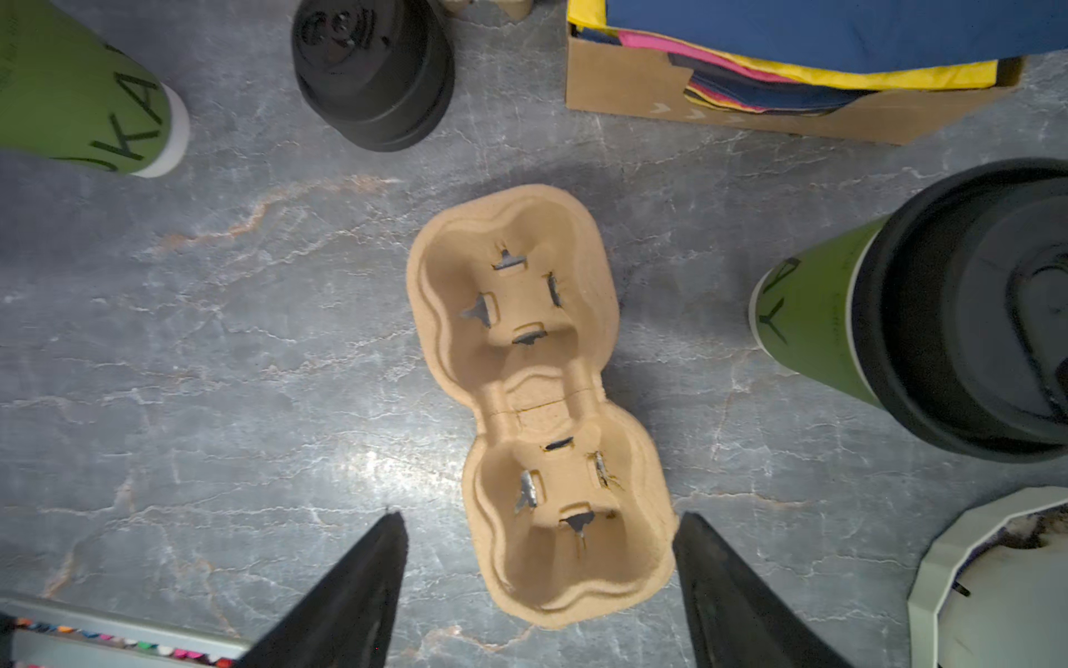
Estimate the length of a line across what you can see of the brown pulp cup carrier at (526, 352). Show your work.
Physical span ≈ 21.2 cm
Edges: (484, 197), (598, 615)
Span in the image = sqrt((598 - 484)^2 + (615 - 197)^2) = 433 px
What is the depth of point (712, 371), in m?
0.233
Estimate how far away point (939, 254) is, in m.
0.112
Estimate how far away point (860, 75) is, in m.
0.180
